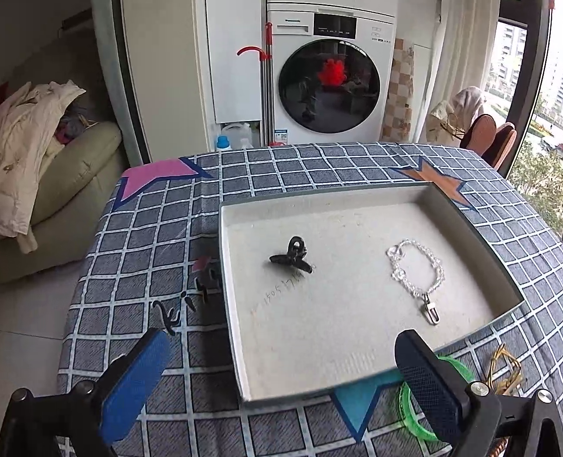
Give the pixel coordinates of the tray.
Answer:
(234, 304)

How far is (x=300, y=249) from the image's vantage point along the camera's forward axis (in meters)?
0.26

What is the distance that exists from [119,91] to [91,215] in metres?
0.48

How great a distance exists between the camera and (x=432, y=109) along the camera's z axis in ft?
3.28

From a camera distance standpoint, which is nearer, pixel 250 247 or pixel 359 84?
pixel 250 247

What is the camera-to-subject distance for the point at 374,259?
0.28 meters

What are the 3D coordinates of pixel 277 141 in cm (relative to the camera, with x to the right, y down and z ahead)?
(-2.1, -44.7, 133.3)

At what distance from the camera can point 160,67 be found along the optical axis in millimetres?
768

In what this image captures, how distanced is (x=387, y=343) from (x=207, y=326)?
15.9 centimetres

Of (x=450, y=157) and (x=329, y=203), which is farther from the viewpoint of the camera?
(x=450, y=157)

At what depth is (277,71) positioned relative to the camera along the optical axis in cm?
107.9

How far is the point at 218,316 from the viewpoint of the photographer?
0.23 metres

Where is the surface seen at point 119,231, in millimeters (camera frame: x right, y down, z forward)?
(-217, 0, 317)

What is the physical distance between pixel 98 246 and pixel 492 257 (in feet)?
1.59

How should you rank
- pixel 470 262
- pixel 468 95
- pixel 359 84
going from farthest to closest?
pixel 359 84 > pixel 468 95 > pixel 470 262

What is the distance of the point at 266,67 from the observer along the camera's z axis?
915 millimetres

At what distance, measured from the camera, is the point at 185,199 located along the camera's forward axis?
360 mm

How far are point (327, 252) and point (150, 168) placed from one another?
342 millimetres
